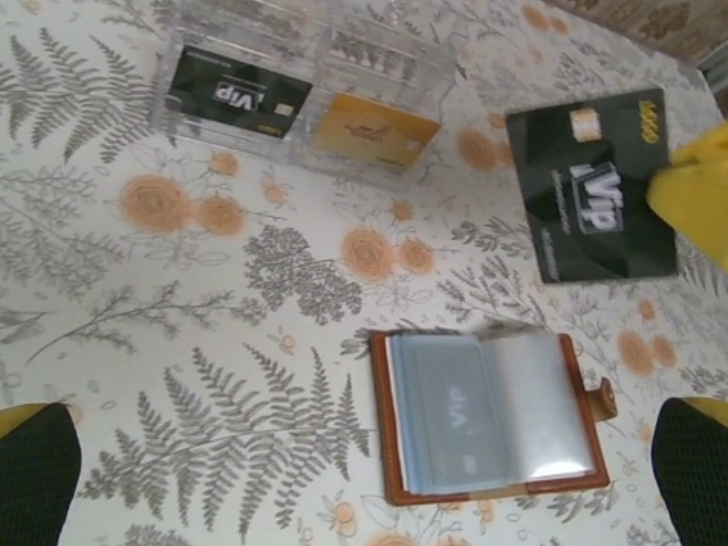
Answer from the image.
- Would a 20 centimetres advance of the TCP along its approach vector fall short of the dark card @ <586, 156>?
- No.
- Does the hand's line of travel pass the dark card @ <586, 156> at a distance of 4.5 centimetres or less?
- No.
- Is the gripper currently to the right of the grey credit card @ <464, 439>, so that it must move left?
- No.
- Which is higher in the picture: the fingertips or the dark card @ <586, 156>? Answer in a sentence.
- In the picture, the dark card @ <586, 156> appears higher than the fingertips.
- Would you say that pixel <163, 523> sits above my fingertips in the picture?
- No.
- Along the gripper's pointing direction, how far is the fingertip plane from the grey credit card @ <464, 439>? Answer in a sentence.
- The fingertips would come level with the grey credit card @ <464, 439> after a forward move of 200 millimetres.
